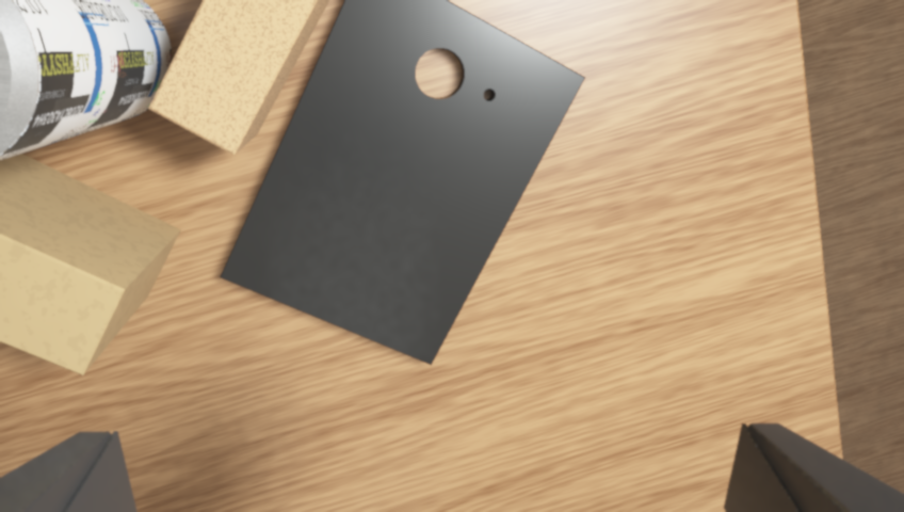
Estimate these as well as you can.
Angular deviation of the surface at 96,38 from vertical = 0°
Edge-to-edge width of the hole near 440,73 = 2 cm
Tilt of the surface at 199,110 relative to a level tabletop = 0°
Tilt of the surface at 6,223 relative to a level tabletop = 90°
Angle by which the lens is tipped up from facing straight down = 18°
